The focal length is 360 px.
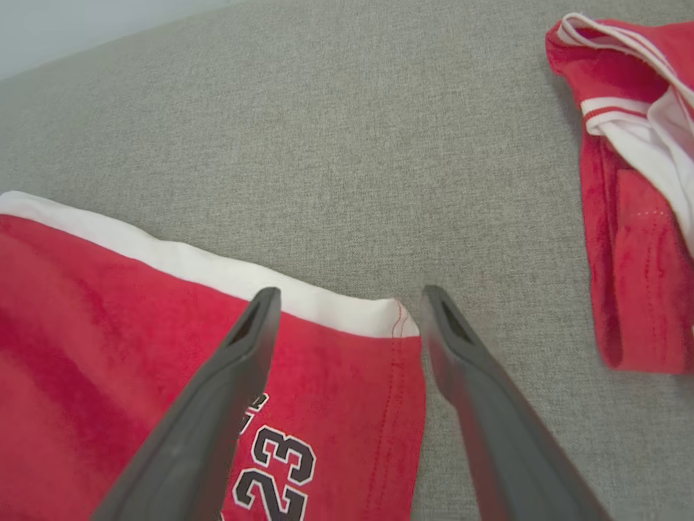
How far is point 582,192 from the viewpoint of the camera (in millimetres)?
152

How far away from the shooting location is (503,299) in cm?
14.7

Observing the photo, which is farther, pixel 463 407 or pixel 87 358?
pixel 87 358

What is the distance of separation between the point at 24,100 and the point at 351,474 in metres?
0.426

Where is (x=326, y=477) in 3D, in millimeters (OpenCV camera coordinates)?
(-8, 86, 141)

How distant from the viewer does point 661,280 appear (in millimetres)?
123

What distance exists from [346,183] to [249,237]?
58 millimetres

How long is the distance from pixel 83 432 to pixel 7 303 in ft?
0.306

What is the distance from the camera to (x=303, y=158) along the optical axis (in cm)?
19.9

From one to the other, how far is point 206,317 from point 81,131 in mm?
208

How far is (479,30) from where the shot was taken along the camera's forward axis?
20.3cm

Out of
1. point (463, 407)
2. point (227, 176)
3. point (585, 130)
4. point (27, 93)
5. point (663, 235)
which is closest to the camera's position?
point (463, 407)

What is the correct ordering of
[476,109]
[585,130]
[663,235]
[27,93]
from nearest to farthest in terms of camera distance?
[663,235], [585,130], [476,109], [27,93]

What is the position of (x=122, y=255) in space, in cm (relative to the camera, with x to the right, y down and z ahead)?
(-11.7, -0.3, 18.9)

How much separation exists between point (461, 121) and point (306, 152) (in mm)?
86

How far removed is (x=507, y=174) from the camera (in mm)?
165

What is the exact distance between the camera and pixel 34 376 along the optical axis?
0.167m

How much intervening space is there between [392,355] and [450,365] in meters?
0.064

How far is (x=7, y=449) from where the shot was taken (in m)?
0.146

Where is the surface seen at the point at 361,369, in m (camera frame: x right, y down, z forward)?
(0.006, 0.044, 0.144)

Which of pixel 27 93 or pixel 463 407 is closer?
pixel 463 407

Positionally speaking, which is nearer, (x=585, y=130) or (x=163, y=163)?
(x=585, y=130)

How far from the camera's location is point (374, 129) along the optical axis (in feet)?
0.635
